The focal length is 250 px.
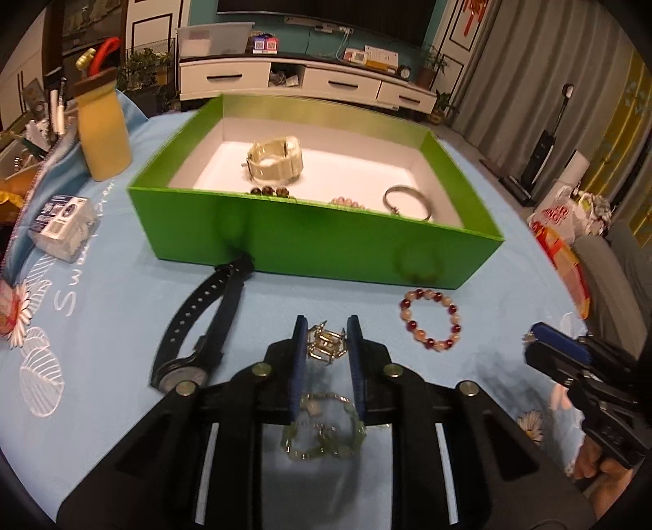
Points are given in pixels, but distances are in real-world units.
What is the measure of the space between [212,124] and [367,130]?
0.192 m

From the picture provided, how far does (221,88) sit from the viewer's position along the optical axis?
1.250 metres

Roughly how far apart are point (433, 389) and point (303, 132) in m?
0.308

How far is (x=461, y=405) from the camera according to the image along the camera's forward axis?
58 millimetres

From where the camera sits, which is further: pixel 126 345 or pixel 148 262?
pixel 148 262

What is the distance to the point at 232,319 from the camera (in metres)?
0.148

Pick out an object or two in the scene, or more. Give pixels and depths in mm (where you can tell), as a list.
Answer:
- cream watch (275, 160)
- yellow bottle (104, 135)
- green box (310, 241): 159 mm
- green bead necklace (322, 436)
- black watch (200, 326): 150 mm
- red bag (558, 241)

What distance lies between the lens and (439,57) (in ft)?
5.204

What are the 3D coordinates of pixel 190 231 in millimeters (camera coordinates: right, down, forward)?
(-89, -18, 148)

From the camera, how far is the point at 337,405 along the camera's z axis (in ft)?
0.452

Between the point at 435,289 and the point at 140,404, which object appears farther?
the point at 435,289

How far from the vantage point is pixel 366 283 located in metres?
0.201

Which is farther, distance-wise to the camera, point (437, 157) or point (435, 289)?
point (437, 157)

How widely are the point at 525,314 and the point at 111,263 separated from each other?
1.399ft

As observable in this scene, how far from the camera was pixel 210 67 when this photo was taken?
3.599 ft

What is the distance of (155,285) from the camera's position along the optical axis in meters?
0.159

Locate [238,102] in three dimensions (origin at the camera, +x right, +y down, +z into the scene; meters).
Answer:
(-0.108, -0.192, 0.251)
